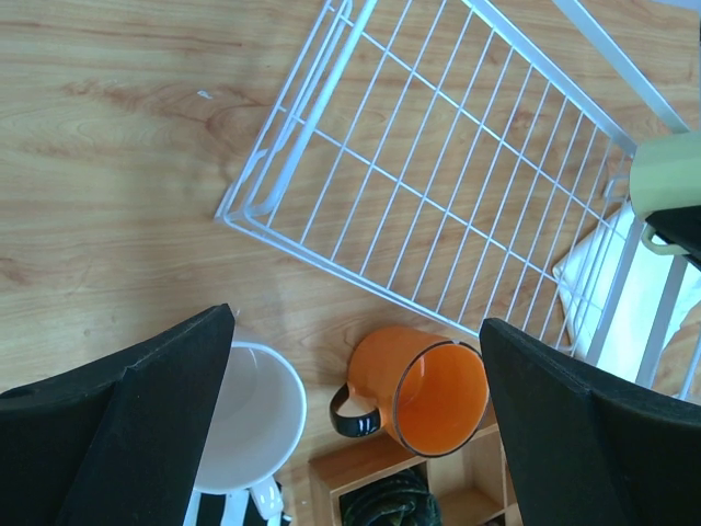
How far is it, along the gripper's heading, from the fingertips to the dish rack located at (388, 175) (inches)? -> 8.8
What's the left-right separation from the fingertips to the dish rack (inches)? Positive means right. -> 0.9
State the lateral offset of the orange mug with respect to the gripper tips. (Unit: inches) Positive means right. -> 2.3
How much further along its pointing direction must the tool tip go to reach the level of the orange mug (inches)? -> 3.7
